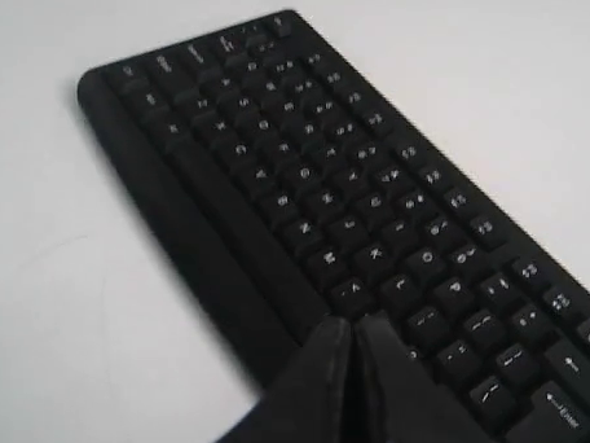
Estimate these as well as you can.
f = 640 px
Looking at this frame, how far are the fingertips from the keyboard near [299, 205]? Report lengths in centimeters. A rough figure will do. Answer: About 19 cm from the keyboard.
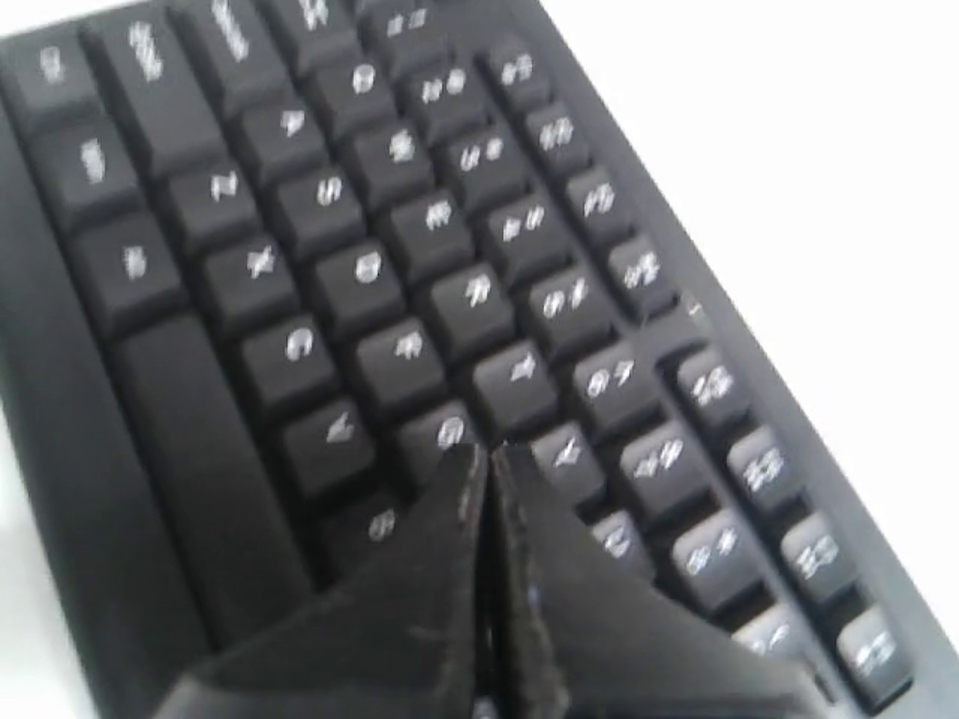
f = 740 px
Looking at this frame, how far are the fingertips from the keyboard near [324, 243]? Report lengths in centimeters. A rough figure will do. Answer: About 7 cm from the keyboard.
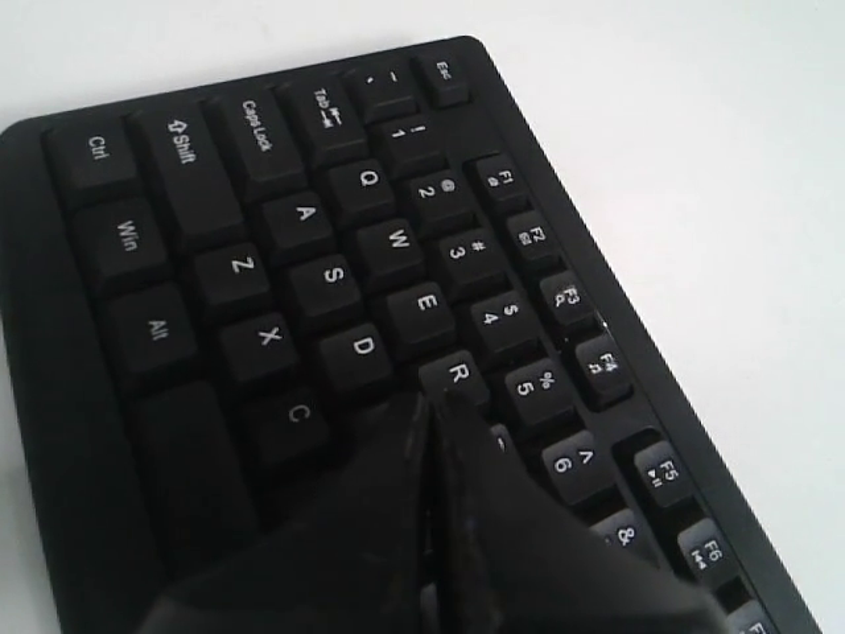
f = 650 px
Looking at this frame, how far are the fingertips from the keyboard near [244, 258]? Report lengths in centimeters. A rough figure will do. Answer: About 7 cm from the keyboard.
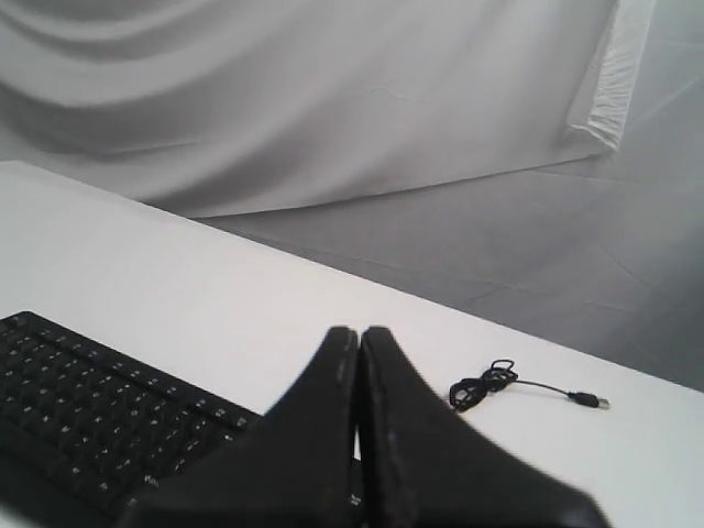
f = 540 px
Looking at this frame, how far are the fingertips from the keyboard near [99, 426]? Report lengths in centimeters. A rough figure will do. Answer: About 34 cm from the keyboard.
